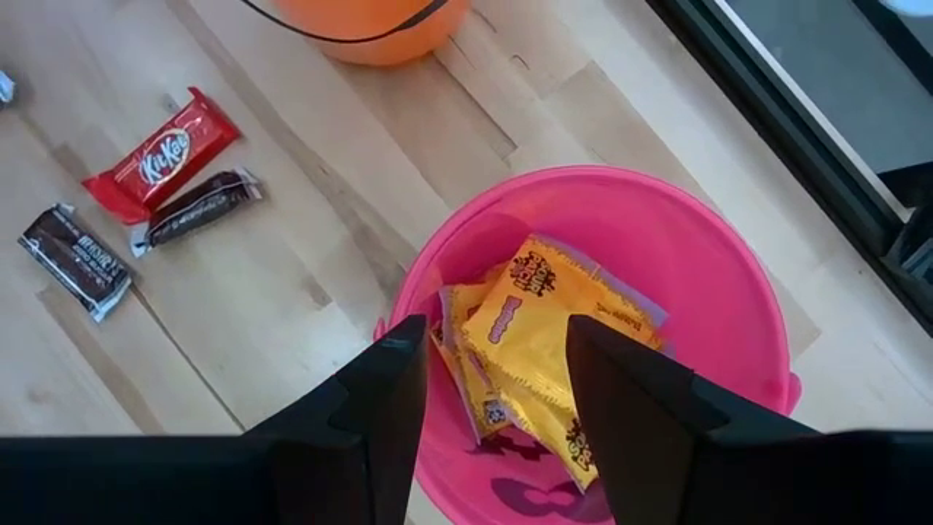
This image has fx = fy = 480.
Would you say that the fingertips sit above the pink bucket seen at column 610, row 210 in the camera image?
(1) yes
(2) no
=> 2
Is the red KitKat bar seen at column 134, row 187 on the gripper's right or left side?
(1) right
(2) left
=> 2
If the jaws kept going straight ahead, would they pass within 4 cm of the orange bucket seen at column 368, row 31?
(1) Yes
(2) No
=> 2
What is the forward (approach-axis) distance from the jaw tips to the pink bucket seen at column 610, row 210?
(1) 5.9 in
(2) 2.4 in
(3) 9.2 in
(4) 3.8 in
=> 4
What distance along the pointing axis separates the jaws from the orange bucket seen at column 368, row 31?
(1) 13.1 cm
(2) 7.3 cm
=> 1
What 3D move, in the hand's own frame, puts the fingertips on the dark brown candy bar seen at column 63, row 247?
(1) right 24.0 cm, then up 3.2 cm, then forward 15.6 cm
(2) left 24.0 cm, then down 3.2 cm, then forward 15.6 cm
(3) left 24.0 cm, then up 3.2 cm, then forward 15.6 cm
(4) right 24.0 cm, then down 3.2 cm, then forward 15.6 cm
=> 2
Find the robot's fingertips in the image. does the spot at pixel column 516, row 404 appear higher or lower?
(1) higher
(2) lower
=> 2
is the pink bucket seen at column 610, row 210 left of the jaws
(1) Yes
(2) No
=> 2
